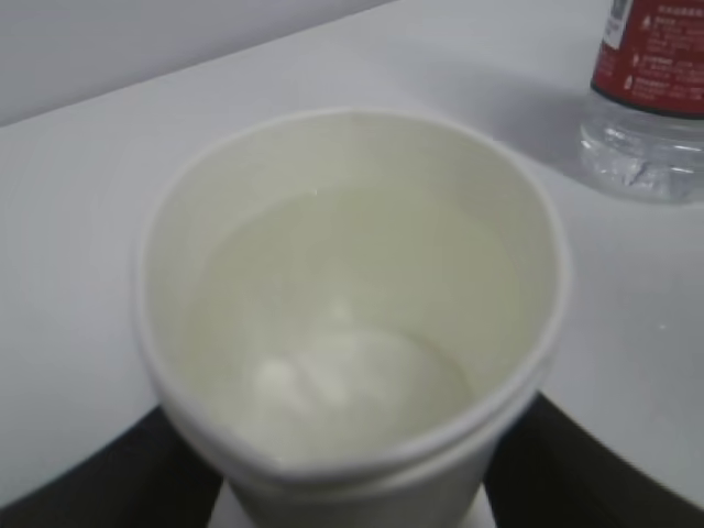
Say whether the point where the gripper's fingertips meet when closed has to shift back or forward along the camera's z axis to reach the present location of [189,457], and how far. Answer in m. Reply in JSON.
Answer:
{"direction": "back", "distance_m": 0.028}

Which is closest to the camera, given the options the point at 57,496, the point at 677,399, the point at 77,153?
the point at 57,496

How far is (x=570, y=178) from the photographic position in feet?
0.730

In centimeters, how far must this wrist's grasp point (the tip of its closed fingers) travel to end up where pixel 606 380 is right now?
7.1

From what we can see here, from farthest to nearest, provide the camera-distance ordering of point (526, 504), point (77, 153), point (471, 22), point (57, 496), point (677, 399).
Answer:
point (471, 22) → point (77, 153) → point (677, 399) → point (526, 504) → point (57, 496)

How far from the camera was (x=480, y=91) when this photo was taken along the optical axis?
0.932ft

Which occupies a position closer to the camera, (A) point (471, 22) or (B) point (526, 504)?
(B) point (526, 504)

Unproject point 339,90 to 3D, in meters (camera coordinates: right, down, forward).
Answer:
(-0.007, -0.085, 0.295)

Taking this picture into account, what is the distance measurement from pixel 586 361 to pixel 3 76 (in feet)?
1.123

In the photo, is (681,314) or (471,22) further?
(471,22)

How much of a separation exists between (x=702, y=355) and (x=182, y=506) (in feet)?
0.457

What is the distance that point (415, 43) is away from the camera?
1.135ft

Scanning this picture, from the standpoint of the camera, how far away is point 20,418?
14.8 cm

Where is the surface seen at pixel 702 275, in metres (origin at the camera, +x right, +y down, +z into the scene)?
(0.113, 0.009, 0.175)

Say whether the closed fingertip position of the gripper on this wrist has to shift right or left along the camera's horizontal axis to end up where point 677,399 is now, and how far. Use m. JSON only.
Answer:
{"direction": "right", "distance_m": 0.082}

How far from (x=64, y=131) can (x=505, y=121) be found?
0.220 metres

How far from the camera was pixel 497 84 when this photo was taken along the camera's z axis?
0.954 feet

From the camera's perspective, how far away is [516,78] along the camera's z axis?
29.6cm

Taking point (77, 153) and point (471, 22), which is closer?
point (77, 153)

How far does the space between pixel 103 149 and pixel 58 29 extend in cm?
12.2

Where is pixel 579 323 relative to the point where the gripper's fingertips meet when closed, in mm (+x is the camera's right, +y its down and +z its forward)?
(65, -9, 42)

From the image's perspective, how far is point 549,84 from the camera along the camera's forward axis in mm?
291

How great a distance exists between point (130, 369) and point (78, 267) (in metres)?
0.056

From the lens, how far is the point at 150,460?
0.261 feet

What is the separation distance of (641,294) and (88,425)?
0.543 feet

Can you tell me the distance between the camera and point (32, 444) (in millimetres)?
142

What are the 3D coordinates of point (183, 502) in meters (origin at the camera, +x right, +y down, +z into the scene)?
(-0.028, 0.042, 0.089)
